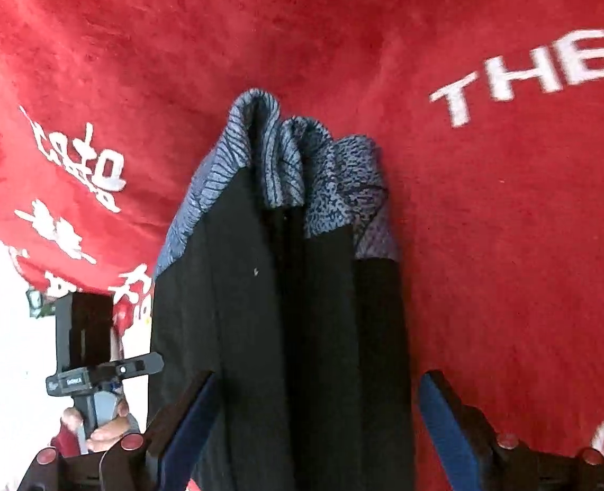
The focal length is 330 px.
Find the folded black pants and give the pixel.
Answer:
(285,354)

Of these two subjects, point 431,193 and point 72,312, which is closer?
point 431,193

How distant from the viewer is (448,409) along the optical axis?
3.13 inches

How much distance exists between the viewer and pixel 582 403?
6.4cm

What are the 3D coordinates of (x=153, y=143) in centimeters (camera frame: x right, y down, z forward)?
(-12.1, -8.6, 23.9)

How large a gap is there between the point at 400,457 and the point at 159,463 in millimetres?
87

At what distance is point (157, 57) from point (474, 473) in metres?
0.233

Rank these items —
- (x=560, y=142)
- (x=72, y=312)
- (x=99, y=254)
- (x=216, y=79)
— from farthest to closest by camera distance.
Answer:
(x=99, y=254) > (x=72, y=312) > (x=216, y=79) > (x=560, y=142)

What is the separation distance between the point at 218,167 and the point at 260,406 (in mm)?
90

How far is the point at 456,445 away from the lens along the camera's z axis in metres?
0.070

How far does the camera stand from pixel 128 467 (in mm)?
58

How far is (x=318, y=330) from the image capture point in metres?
0.102

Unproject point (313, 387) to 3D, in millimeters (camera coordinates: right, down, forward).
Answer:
(3, 46, 99)

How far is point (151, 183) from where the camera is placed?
0.304 meters

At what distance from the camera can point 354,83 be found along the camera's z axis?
17.6 centimetres

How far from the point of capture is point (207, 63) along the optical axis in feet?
0.544

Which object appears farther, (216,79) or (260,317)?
(216,79)

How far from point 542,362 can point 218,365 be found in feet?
0.391
